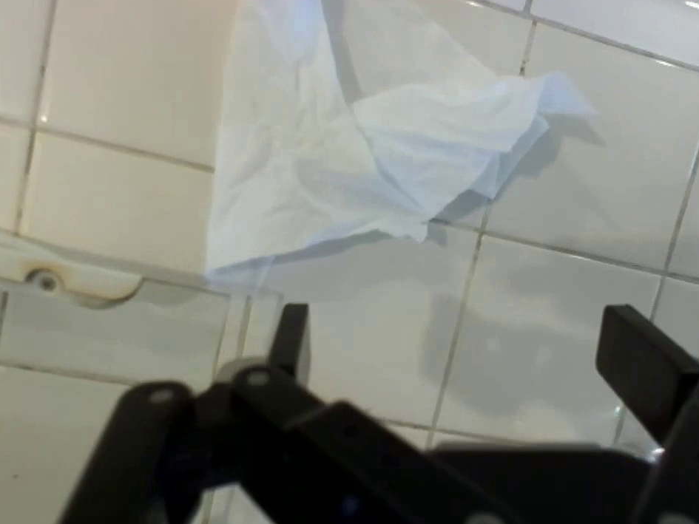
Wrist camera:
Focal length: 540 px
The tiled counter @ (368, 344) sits 290 millimetres from the camera.
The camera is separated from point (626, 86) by 288 millimetres.
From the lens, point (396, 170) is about 244 millimetres away.
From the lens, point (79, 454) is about 276 millimetres away.
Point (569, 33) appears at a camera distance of 280 millimetres.
